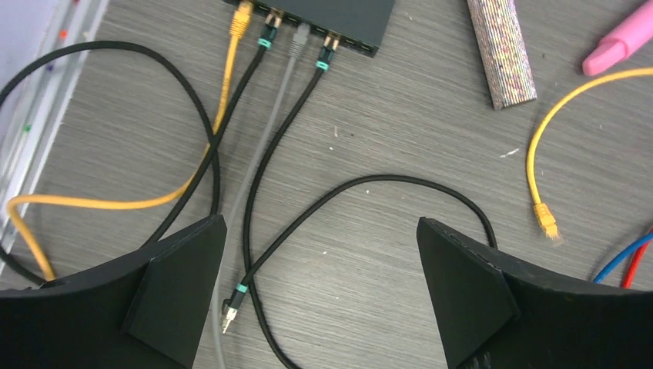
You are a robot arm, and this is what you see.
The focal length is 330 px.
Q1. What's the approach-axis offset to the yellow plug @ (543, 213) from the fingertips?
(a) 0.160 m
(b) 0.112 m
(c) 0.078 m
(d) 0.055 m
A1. b

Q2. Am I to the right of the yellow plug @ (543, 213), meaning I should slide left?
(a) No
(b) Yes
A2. a

